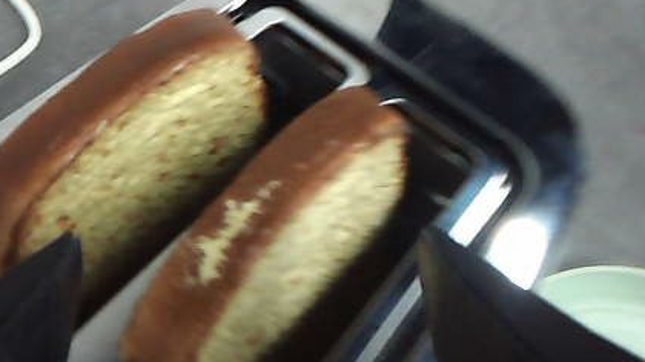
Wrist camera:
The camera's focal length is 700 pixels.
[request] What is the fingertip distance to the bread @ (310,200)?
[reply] 2.0 inches
